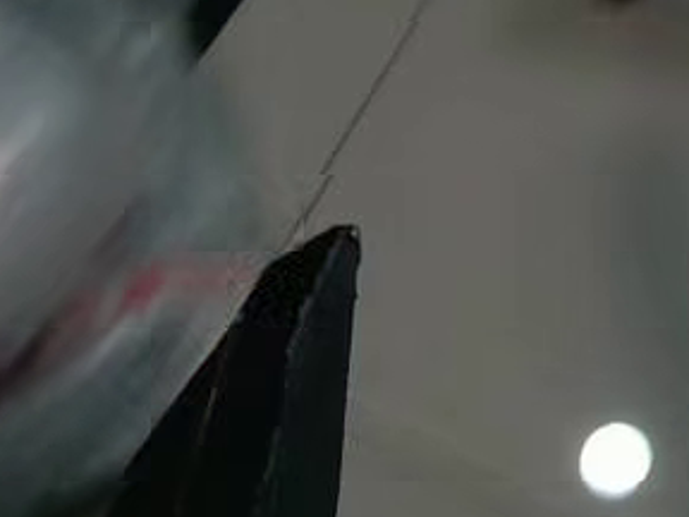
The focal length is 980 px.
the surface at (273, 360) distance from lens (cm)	8
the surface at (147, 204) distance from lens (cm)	82
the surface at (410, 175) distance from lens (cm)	86
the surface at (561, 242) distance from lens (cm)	82
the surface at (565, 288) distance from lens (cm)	81
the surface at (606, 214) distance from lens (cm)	82
